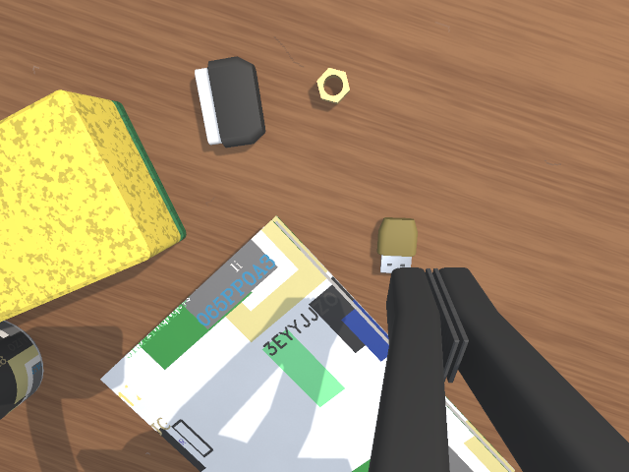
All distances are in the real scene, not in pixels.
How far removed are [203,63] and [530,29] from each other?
14.2cm

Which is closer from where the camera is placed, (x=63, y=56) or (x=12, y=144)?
(x=12, y=144)

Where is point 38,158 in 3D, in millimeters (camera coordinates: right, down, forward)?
(-108, -30, 147)

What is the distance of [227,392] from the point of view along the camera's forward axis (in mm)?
196

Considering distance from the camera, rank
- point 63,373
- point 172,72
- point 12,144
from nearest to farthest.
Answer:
point 12,144
point 172,72
point 63,373

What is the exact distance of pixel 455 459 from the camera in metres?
0.19

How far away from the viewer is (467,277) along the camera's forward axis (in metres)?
0.11

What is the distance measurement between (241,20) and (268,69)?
2.4 cm

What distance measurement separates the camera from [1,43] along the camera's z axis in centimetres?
17.7

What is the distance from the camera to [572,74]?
0.16 meters

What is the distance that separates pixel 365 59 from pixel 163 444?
9.31 inches

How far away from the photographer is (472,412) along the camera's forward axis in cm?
20.0

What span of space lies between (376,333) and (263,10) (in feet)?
0.51

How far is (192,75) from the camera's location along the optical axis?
17.3 cm

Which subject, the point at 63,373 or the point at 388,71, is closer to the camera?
the point at 388,71

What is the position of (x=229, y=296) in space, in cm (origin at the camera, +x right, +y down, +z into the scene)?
(-4.1, 2.9, 18.3)

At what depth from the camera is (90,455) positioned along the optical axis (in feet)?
0.75
